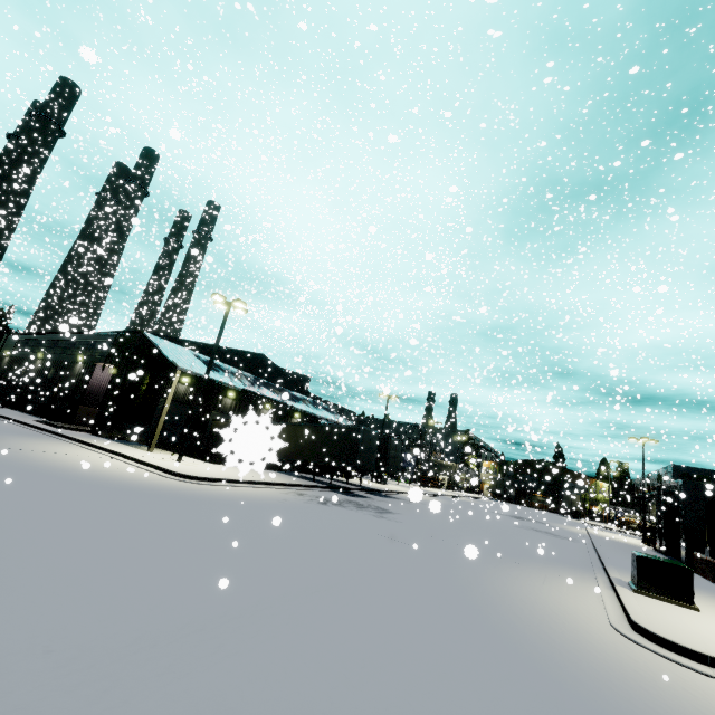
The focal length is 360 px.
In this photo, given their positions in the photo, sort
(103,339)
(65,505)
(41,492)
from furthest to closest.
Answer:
1. (103,339)
2. (41,492)
3. (65,505)

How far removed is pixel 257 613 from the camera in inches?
206

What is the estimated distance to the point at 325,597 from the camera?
20.9 ft

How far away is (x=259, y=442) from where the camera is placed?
67 centimetres

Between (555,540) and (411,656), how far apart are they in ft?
76.2

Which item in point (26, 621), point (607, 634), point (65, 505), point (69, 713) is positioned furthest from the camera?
point (65, 505)

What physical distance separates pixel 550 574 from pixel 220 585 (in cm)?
1237

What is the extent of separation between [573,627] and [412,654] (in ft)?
15.7

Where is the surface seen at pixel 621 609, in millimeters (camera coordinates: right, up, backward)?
(6963, -6639, -9422)

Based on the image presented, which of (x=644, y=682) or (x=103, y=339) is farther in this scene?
(x=103, y=339)

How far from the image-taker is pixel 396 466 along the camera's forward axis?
29.2 metres

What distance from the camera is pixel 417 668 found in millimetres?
4676

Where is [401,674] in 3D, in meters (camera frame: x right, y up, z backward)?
(0.55, -3.96, -4.47)

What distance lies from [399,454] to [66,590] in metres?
26.7

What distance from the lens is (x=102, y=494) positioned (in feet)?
33.8

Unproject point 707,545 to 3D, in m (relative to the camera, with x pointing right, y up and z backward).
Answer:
(19.99, -10.75, -20.41)

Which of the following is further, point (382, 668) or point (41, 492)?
point (41, 492)

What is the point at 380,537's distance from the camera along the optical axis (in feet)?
40.7

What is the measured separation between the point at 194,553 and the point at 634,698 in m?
7.53

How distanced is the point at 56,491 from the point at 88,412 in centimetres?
2310

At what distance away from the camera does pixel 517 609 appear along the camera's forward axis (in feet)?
26.0

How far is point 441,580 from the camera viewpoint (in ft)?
29.1

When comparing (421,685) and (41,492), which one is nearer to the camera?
(421,685)
